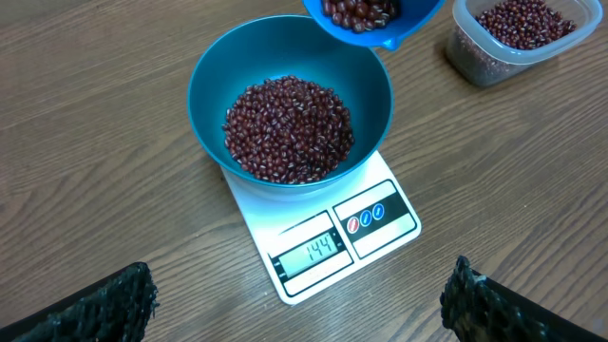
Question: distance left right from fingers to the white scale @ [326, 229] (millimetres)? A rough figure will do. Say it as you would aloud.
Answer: twenty millimetres to the right

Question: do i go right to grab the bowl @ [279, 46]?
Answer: no

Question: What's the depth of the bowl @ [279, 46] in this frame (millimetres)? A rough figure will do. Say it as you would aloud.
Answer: three hundred one millimetres

